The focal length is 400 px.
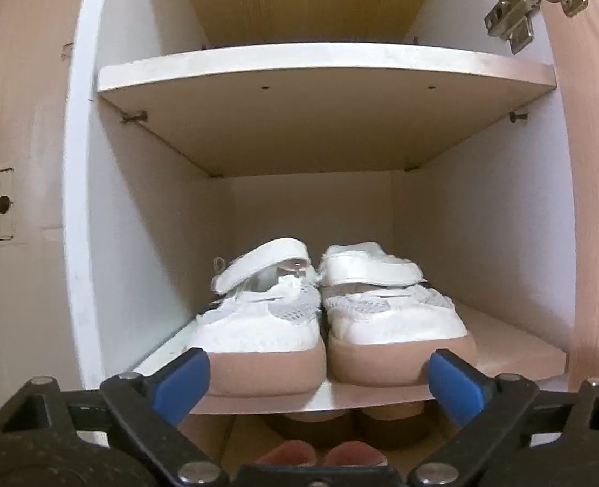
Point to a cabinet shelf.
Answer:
(522,345)

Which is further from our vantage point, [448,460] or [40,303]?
[40,303]

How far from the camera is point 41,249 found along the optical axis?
911 mm

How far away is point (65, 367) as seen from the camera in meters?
0.904

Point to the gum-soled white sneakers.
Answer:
[334,329]

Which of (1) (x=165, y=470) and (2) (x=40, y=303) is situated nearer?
(1) (x=165, y=470)

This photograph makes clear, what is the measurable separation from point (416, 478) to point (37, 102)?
4.067 ft

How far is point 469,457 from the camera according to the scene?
57mm

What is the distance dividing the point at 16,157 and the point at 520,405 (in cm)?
123.4

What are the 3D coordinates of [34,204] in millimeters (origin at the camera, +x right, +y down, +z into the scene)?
(-719, -113, 913)

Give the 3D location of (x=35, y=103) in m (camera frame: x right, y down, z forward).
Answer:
(-0.756, -0.405, 0.918)

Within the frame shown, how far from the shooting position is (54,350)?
907 mm

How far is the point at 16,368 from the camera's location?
0.910 metres

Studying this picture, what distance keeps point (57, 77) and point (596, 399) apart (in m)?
1.243

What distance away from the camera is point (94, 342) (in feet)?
0.577

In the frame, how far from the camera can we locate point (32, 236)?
91.2 centimetres

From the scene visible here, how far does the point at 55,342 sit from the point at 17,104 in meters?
0.694

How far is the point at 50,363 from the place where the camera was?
2.972 ft
